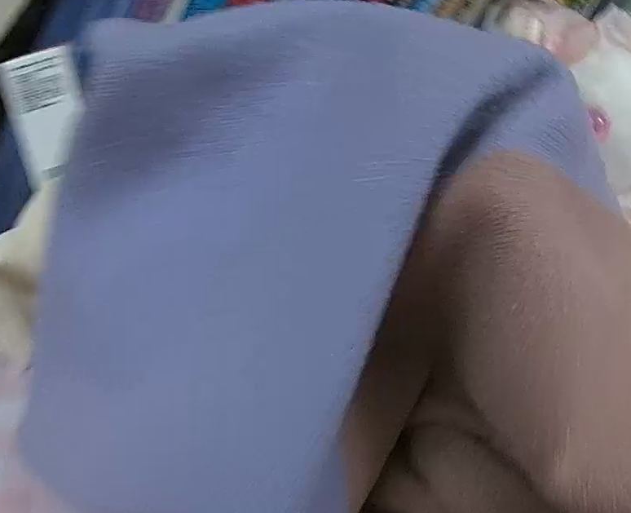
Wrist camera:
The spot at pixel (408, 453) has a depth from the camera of 20.6 centimetres.
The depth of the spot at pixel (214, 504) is 15.6 centimetres.
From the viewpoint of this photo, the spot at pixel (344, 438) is 17.8 centimetres away.
